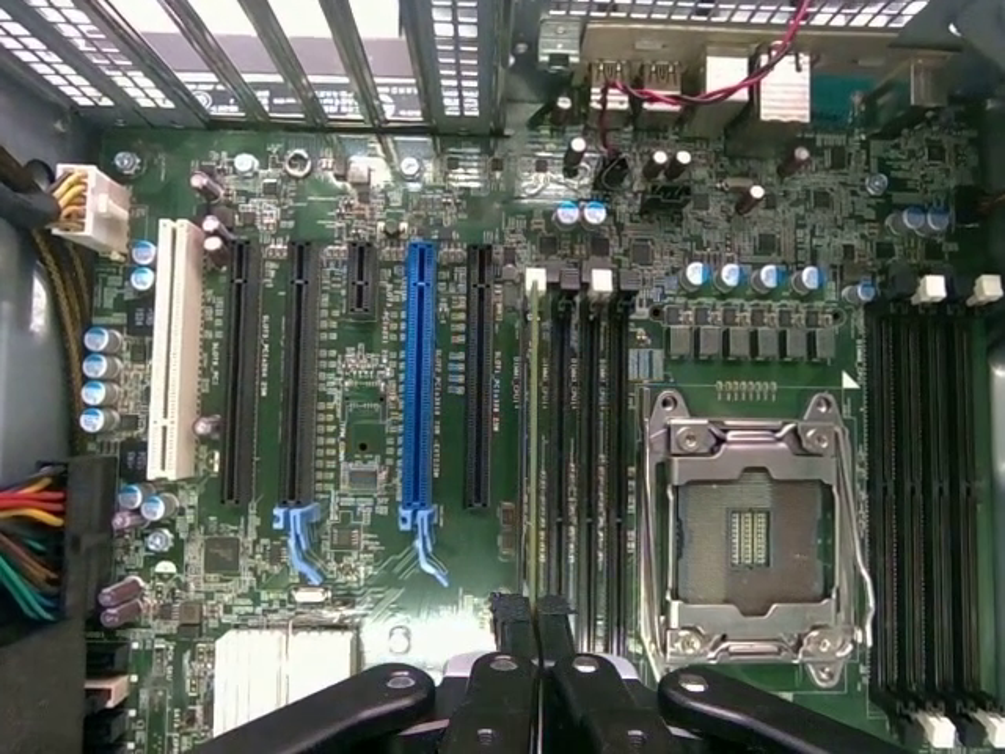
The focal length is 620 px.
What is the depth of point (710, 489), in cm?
21.7
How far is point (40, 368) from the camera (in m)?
0.202
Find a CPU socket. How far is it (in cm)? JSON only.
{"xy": [751, 558], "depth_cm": 21.7}
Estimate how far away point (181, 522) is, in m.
0.214
